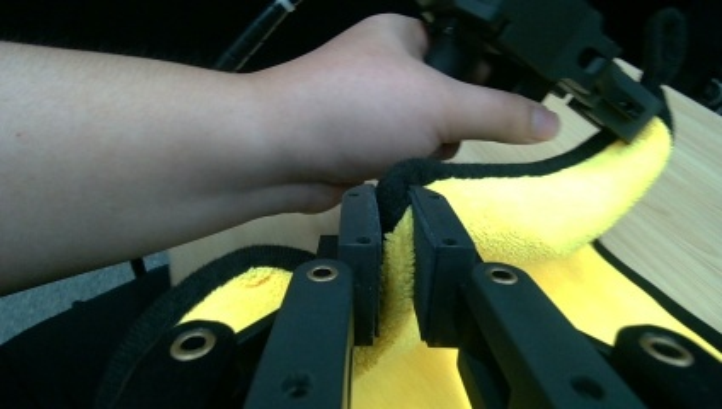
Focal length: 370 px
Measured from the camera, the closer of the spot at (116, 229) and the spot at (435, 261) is the spot at (435, 261).
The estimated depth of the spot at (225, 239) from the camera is 239 millimetres.
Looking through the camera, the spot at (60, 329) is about 256 millimetres away.
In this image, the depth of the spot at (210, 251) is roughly 233 millimetres.
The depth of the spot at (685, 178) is 339 millimetres.
